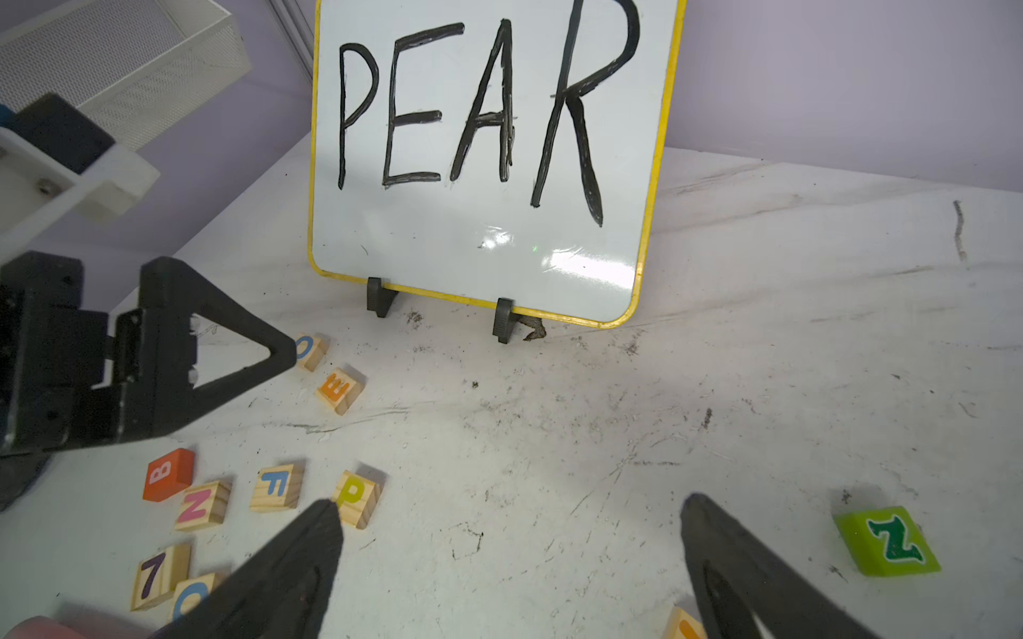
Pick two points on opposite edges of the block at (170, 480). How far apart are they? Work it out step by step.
True span ≈ 3.3 cm
Opposite edges: (159, 458), (177, 493)
Span in pixels = sqrt((177 - 159)^2 + (493 - 458)^2) = 39 px
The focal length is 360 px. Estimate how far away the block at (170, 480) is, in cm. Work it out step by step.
Distance from the camera = focal length * true span / span in pixels = 360 * 3.3 / 39 = 30.5 cm
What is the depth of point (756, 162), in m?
0.394
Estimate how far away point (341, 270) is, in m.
0.383
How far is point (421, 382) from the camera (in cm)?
32.6
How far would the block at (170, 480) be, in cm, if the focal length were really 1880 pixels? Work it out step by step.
Distance from the camera = focal length * true span / span in pixels = 1880 * 3.3 / 39 = 159.1 cm
